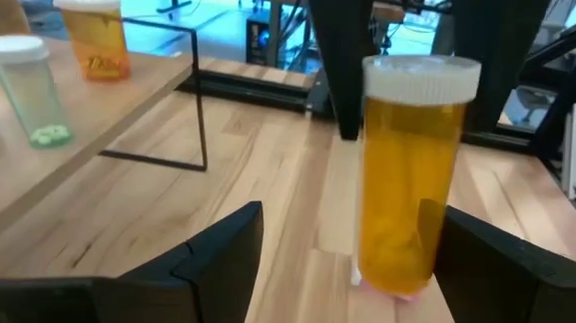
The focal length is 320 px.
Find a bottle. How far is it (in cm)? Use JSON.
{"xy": [19, 52], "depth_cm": 17.0}
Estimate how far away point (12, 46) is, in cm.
17.2
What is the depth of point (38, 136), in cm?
19.9
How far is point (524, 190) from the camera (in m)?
0.486
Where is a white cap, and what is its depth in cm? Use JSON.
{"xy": [431, 80], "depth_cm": 6.5}
